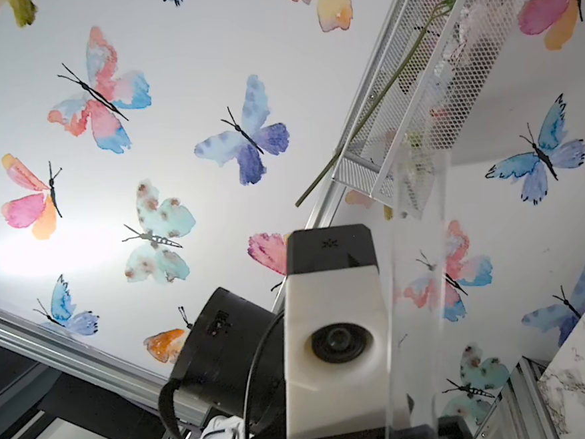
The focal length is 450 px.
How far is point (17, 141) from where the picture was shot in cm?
80.1

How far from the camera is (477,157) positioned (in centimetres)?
59.2

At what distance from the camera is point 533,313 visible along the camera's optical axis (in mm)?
622

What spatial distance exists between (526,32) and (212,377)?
21.67 inches

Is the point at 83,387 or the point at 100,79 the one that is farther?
the point at 83,387

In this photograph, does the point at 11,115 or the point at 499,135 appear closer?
the point at 499,135

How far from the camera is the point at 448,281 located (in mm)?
645

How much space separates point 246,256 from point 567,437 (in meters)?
0.52

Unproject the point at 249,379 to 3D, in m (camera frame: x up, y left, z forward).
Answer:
(-0.068, 0.017, 0.207)

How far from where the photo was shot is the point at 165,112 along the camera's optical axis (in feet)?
2.35

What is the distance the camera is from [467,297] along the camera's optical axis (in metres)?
0.64

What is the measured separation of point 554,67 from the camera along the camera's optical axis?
1.769ft

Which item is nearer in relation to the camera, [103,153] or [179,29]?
[179,29]

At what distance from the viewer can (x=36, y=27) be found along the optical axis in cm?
74.5

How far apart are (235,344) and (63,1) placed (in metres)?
0.66

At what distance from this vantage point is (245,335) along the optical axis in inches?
8.66

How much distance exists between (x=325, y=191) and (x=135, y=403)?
1.660 ft

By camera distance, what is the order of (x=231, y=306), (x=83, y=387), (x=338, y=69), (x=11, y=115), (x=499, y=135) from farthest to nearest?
(x=83, y=387), (x=11, y=115), (x=338, y=69), (x=499, y=135), (x=231, y=306)

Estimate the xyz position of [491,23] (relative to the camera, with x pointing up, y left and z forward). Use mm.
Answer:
(171, -187, 403)

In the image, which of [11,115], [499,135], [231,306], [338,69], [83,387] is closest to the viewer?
[231,306]

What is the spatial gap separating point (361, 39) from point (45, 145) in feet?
1.65

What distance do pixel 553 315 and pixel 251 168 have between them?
1.658 ft

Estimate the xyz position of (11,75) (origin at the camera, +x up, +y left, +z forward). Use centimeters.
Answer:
(18.8, 38.7, 77.5)
